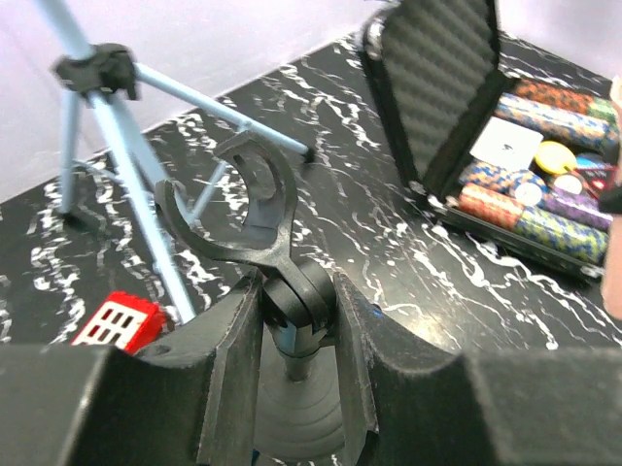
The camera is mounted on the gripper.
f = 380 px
**Work out whether pixel (435, 445) or the black microphone stand near (290, 297) is the more distant one.**
The black microphone stand near (290, 297)

**Could you estimate how far pixel (86, 16) is from the camera?**
50.2 centimetres

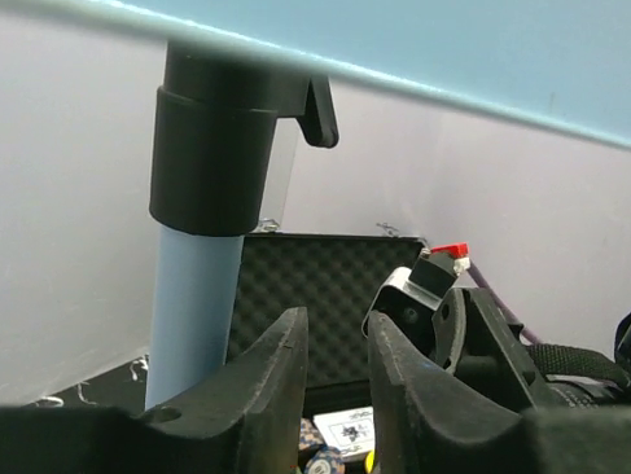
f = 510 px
**Work out whether pixel (38, 87) or the glossy black plastic collar near (215, 141) is the more distant one.**
Pixel (38, 87)

**Could you estimate how far pixel (91, 156) is from the camera?**
57.2 centimetres

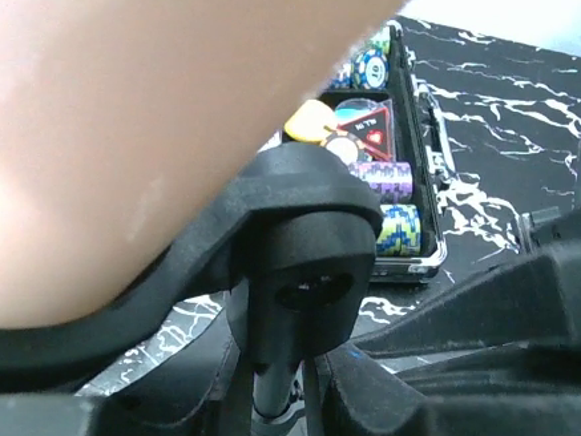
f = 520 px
**Work out whether pixel (399, 407) or pixel (513, 13) is the more distant one.**
Pixel (513, 13)

**Could you estimate how far pixel (190, 302) is from the camera?**
37.9 centimetres

